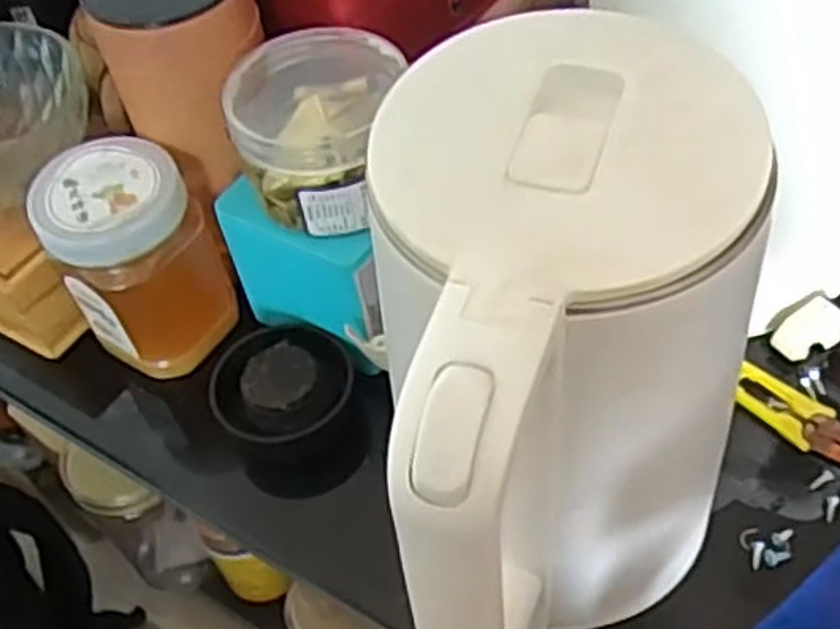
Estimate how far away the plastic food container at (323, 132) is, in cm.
45.4
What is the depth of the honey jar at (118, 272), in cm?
50.1
